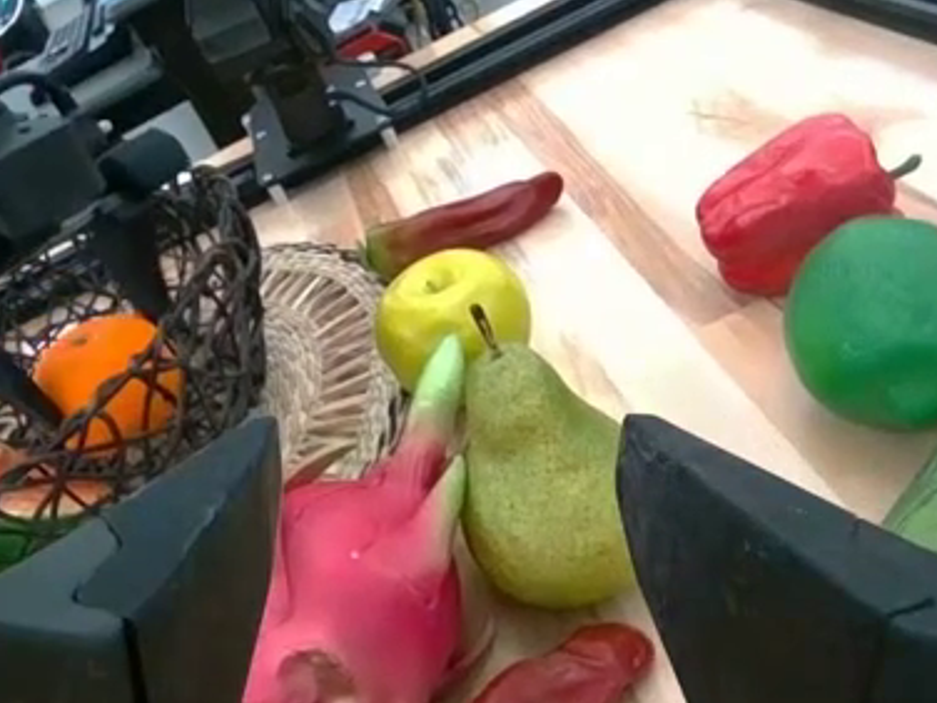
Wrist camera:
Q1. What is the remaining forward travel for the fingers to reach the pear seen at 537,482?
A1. around 0.145m

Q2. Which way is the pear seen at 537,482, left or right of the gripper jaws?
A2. right

